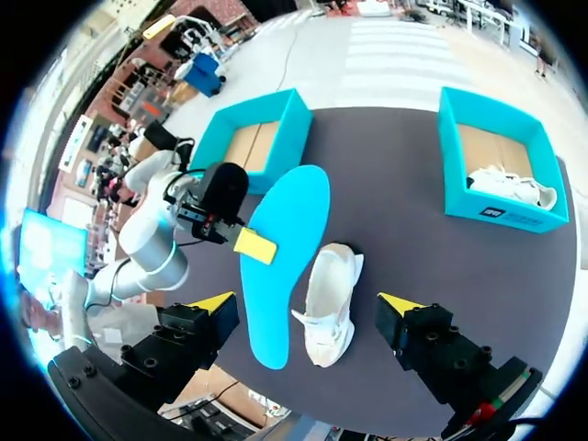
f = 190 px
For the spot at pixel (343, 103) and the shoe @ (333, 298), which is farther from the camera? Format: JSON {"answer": "spot at pixel (343, 103)"}
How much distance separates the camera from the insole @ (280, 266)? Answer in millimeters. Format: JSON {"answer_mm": 186}
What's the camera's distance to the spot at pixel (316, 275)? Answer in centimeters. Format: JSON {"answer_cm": 37.5}
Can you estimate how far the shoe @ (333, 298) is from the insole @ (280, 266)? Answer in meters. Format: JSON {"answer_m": 0.201}
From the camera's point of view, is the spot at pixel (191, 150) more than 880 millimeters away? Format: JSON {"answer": true}
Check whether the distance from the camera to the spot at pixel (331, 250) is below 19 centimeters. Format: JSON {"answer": false}
